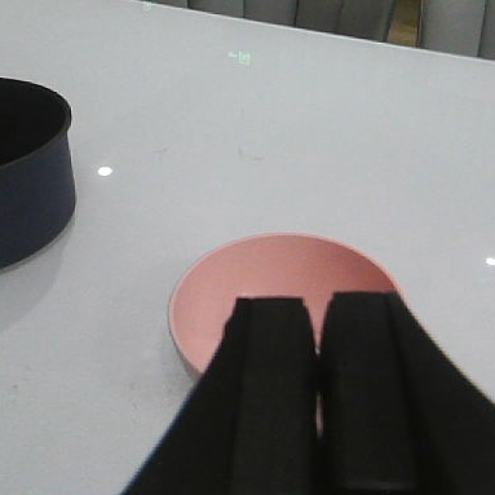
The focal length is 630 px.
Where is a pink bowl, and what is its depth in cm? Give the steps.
Position in the image: (310, 268)
Endpoints: (169, 323), (373, 262)
Size in pixels = √((373 − 169)² + (323 − 262)²) = 213 px
Real size ≈ 13.7 cm
Depth = focal length × real size ÷ size in pixels = 630 × 13.7 ÷ 213 = 40.5 cm
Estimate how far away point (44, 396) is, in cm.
37.2
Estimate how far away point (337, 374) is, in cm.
9.2
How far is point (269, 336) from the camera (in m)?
0.099
